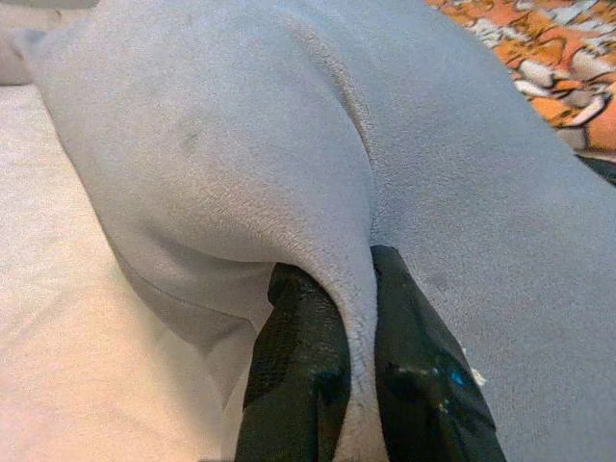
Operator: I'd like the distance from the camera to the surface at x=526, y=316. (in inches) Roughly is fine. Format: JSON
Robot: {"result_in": 4}
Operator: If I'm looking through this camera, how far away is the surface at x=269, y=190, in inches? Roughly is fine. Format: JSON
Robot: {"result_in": 3}
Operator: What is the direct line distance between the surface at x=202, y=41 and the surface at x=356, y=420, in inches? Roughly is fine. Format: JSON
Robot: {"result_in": 4}
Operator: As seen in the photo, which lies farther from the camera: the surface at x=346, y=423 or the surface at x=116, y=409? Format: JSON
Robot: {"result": "surface at x=116, y=409"}
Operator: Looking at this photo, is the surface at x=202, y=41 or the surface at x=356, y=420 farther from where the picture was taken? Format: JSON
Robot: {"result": "surface at x=202, y=41"}
